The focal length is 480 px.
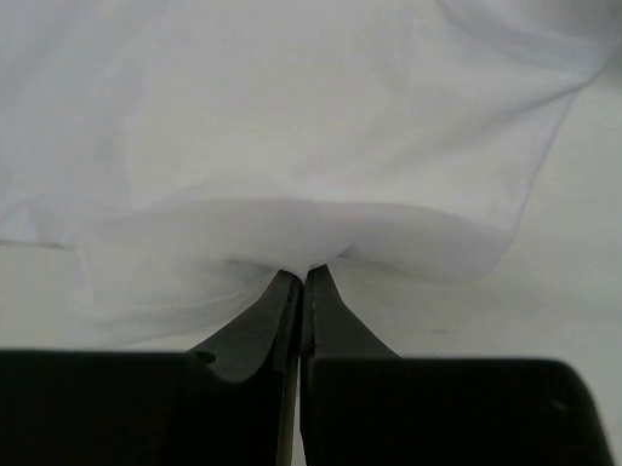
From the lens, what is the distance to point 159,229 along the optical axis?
243mm

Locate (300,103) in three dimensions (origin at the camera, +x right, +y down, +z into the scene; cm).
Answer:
(-0.5, -6.3, 23.1)

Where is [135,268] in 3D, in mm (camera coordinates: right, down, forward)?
(-90, 18, 247)

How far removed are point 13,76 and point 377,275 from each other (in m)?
0.207

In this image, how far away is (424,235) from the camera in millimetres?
235

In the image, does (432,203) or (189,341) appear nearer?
(432,203)

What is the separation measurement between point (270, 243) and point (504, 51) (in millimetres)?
148

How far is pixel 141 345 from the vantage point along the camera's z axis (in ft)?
0.841

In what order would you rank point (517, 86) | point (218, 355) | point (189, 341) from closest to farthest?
1. point (218, 355)
2. point (517, 86)
3. point (189, 341)

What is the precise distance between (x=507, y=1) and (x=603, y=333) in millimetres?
173

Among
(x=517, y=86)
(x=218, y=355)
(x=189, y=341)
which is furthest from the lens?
(x=189, y=341)

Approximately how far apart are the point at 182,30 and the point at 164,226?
97mm

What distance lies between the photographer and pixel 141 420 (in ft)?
0.104

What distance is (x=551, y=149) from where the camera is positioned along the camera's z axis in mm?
227

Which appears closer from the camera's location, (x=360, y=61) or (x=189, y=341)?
(x=360, y=61)

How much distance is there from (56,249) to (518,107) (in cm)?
24.5

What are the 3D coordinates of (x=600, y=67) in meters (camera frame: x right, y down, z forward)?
(0.140, -0.080, 0.220)

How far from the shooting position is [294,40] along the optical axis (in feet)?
0.743

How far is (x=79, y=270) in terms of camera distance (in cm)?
25.1

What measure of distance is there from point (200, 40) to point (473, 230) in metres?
0.163

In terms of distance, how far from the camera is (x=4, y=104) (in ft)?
0.782

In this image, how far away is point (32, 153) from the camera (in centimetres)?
24.1

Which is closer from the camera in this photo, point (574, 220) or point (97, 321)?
point (574, 220)
